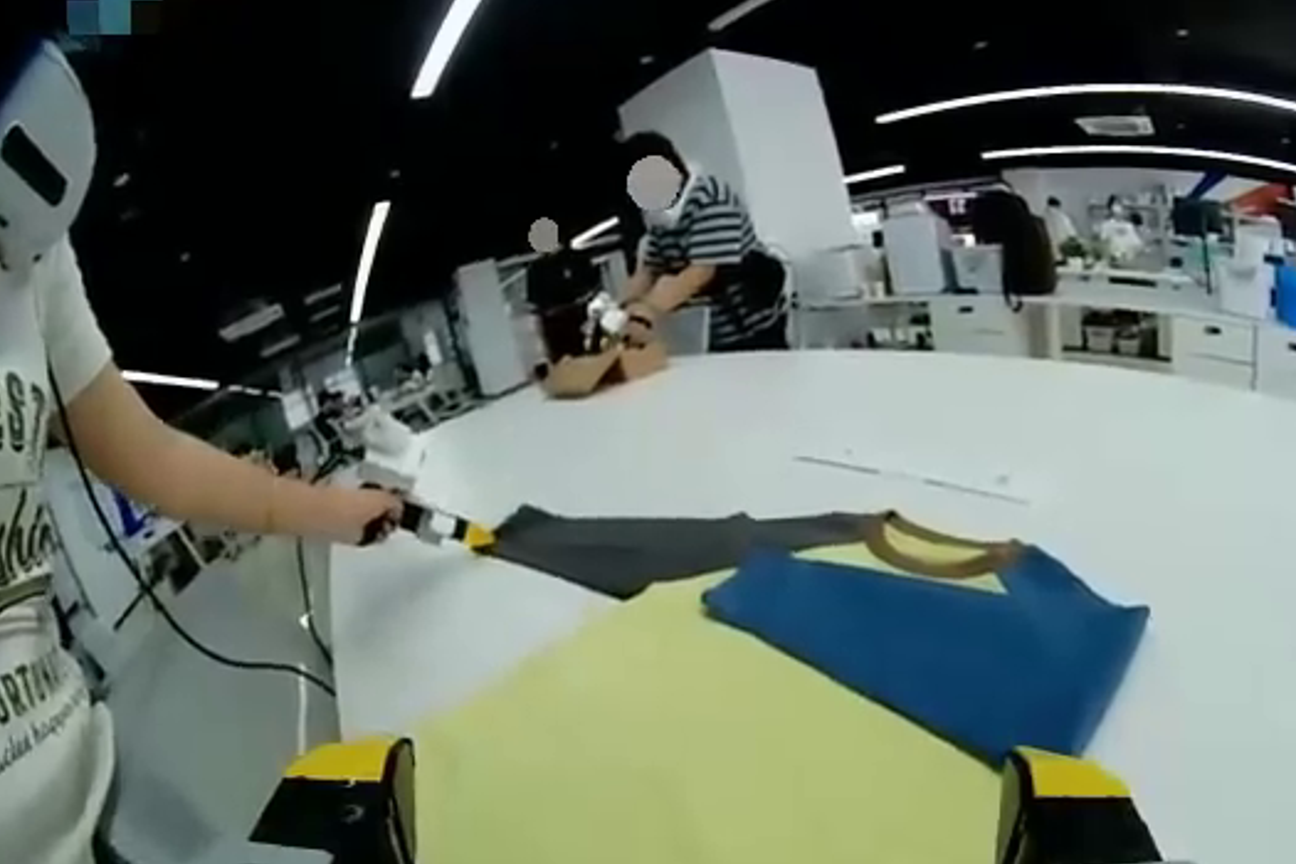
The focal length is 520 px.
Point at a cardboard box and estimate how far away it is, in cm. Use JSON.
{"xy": [581, 373], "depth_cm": 141.7}
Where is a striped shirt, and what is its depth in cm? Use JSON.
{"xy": [712, 235], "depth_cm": 149.5}
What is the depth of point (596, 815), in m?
0.234
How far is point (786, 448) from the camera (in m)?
0.675
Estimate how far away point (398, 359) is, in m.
4.960
